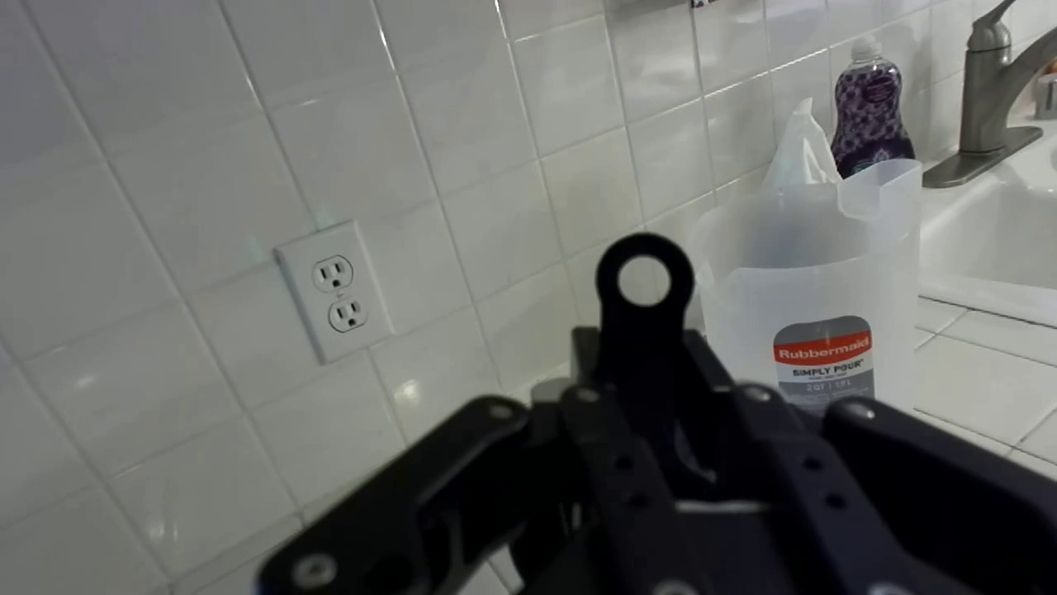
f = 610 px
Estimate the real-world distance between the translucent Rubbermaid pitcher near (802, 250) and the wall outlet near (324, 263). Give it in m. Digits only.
0.38
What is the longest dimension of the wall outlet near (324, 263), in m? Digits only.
0.11
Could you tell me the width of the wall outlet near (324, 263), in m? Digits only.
0.07
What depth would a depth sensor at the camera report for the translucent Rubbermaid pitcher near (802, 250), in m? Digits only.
0.42
